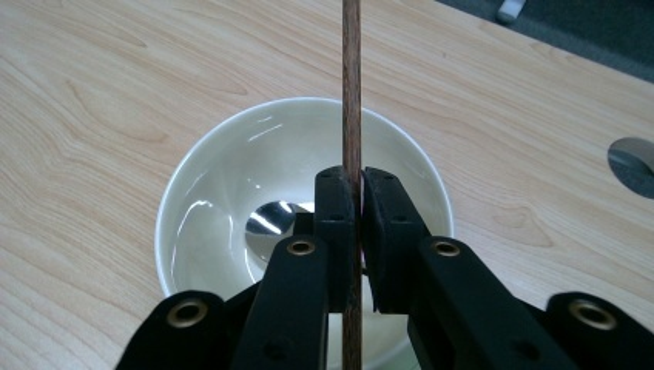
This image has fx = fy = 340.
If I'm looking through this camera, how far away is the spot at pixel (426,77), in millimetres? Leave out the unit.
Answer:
263
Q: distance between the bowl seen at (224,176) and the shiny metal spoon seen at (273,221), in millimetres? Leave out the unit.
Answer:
36
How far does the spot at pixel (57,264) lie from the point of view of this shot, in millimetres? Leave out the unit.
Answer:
194
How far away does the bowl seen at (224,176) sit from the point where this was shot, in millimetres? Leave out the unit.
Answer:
168
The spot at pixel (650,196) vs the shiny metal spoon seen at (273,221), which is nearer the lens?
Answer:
shiny metal spoon seen at (273,221)
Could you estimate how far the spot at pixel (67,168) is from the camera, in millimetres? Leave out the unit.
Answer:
220
